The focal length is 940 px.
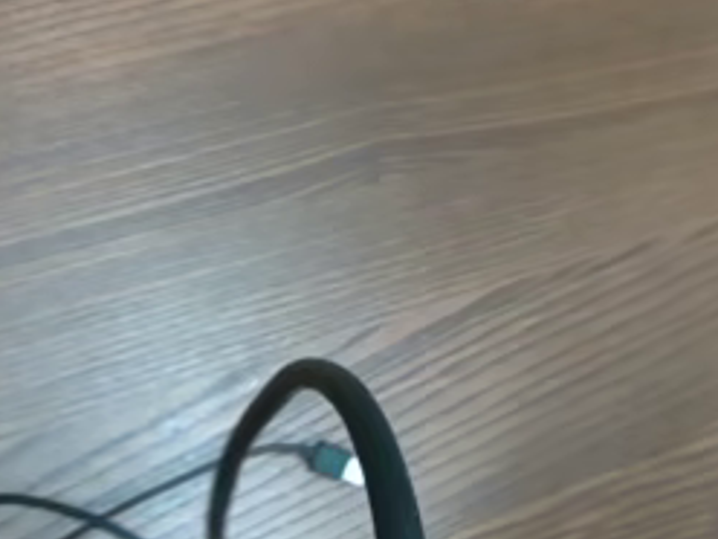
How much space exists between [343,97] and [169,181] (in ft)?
0.377

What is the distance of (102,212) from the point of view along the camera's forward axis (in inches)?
19.45

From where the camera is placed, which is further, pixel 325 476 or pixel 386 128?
pixel 386 128

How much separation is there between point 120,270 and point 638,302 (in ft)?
0.986

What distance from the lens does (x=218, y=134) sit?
1.729 feet

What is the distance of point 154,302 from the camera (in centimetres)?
48.5

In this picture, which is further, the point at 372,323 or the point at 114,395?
the point at 372,323

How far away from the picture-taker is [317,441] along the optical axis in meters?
0.482

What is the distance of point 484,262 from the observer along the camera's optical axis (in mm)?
544

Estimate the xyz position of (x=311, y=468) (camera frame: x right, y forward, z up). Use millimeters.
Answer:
(-24, 476, -101)

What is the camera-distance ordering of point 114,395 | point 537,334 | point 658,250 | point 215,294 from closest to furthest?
point 114,395 < point 215,294 < point 537,334 < point 658,250

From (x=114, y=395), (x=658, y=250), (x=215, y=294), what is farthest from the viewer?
(x=658, y=250)

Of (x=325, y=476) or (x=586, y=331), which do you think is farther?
(x=586, y=331)

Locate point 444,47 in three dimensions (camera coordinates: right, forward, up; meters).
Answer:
(0.053, 0.587, 0.135)

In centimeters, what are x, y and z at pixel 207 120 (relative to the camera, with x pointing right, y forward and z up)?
(-8.2, 52.7, 8.0)

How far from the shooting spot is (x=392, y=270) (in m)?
0.527

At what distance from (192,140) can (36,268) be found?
4.23 inches

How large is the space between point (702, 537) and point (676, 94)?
292mm

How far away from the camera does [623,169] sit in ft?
1.949

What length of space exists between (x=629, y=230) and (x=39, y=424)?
358 millimetres

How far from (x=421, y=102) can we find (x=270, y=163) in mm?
103

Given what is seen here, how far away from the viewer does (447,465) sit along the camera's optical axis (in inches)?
19.53

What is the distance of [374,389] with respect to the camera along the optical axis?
500mm
